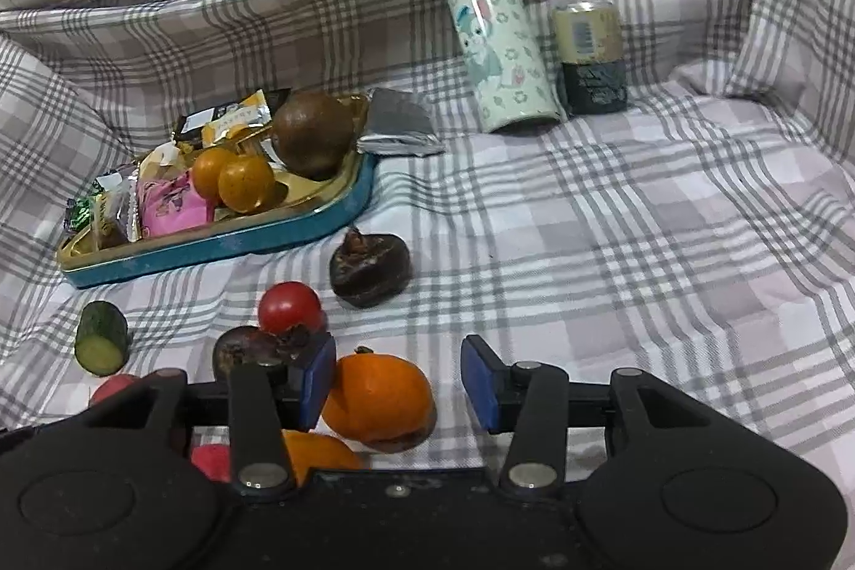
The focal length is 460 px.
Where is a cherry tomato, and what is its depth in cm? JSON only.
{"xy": [291, 304], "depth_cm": 22.2}
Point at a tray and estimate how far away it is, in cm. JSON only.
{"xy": [315, 209], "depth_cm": 29.2}
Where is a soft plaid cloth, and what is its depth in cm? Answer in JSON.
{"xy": [695, 236], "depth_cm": 21.5}
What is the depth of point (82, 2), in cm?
39.1
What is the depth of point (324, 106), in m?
0.333
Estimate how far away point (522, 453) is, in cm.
6.3
